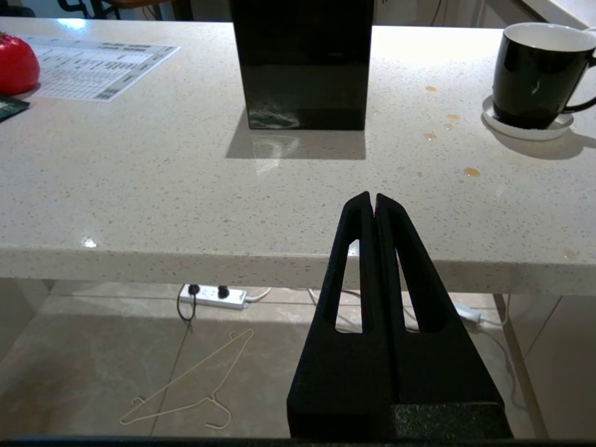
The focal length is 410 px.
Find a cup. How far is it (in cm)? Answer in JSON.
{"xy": [546, 53], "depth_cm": 39.5}
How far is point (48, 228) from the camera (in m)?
0.343
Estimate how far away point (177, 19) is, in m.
1.541
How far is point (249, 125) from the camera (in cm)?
46.5
